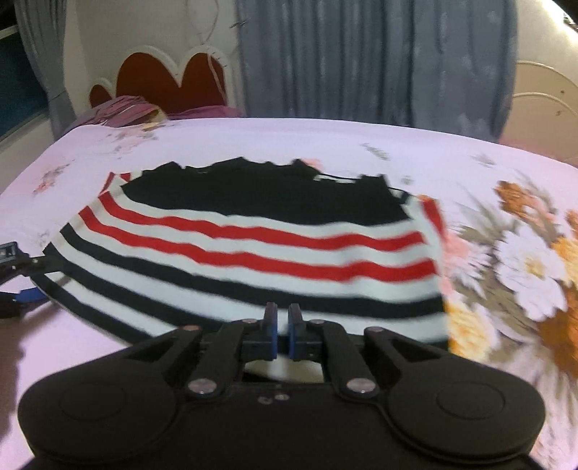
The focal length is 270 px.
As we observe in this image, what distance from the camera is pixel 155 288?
222 mm

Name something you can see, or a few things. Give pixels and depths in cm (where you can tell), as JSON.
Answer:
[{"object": "sheet", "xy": [524, 260]}, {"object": "small striped garment", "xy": [253, 246], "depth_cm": 25.5}, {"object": "pink floral bedsheet", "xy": [470, 170], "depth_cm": 35.8}]

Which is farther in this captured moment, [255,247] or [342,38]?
[342,38]

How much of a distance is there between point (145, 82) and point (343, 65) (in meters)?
1.324

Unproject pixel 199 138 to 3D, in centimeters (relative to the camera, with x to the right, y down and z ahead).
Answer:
(-16.7, -21.1, 47.6)

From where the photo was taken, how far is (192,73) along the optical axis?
1.360m

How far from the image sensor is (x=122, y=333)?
0.187 m

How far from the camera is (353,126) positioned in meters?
0.479

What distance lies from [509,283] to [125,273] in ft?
1.289

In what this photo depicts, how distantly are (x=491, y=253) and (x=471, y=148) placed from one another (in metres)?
0.310

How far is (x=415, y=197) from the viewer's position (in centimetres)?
29.6

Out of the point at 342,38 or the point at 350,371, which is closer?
the point at 350,371

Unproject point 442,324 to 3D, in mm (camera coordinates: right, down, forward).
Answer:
(121, 60, 175)

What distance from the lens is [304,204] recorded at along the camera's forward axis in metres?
0.297

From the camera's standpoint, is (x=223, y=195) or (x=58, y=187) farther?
(x=58, y=187)

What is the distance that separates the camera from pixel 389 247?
239 mm

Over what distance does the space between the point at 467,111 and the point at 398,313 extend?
1.508 meters

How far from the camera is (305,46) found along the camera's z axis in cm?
114.7
